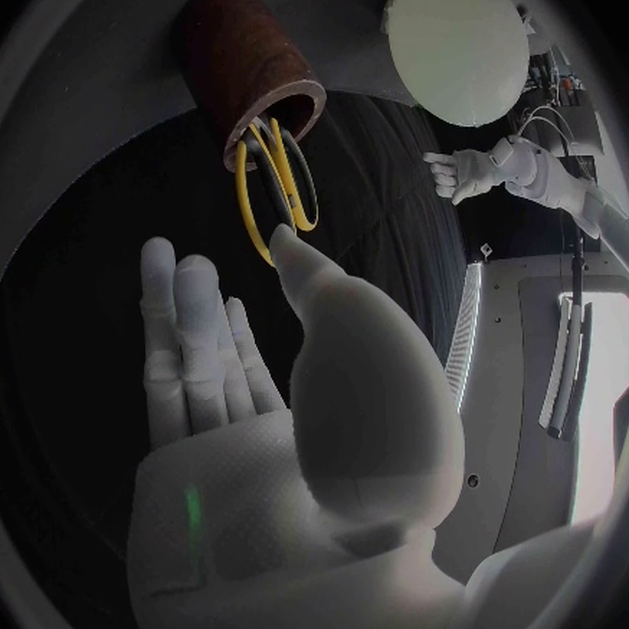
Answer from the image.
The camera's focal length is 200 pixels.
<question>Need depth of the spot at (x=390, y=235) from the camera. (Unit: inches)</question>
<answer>about 37.8 in</answer>
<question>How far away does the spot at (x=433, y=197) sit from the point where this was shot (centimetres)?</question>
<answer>about 150.4 cm</answer>
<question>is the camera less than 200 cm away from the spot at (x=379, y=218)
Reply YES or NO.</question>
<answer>YES</answer>
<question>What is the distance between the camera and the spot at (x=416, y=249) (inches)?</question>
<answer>about 46.4 in</answer>
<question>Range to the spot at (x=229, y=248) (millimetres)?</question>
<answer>about 445 mm</answer>
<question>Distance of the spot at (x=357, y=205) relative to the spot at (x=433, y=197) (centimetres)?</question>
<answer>about 127.3 cm</answer>
